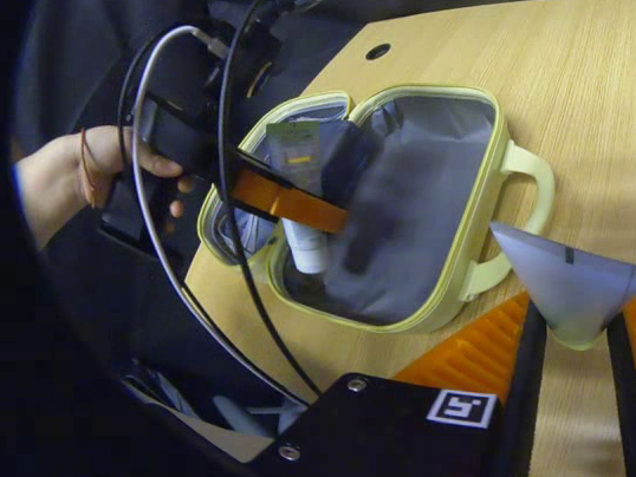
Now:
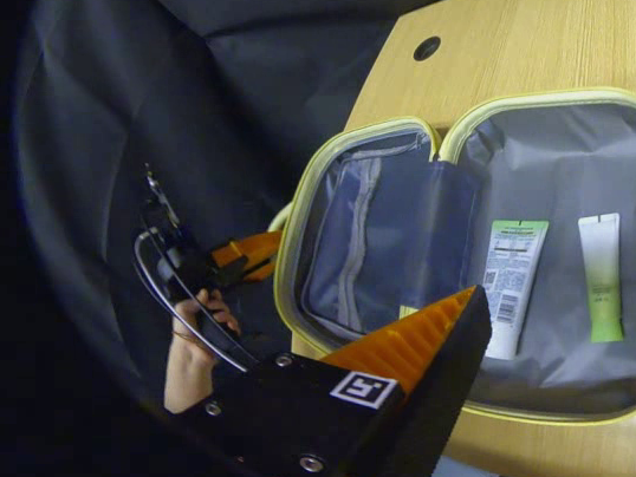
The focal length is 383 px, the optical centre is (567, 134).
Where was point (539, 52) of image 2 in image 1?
[456, 67]
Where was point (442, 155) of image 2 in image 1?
[350, 117]
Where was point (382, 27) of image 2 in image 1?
[351, 29]
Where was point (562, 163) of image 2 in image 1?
[436, 144]
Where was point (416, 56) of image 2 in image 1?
[368, 56]
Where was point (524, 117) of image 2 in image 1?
[419, 104]
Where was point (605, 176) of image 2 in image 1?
[460, 157]
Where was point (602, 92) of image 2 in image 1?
[473, 90]
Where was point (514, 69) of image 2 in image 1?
[433, 76]
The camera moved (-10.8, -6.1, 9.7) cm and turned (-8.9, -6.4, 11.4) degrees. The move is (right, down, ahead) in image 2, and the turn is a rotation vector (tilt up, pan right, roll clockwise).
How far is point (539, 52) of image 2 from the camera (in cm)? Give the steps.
Match in image 1: (456, 67)
Lens distortion: too large to triangulate
Depth ~ 48.9 cm
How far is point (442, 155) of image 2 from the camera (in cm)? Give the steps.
Match in image 1: (350, 117)
Lens distortion: too large to triangulate
Depth ~ 35.0 cm
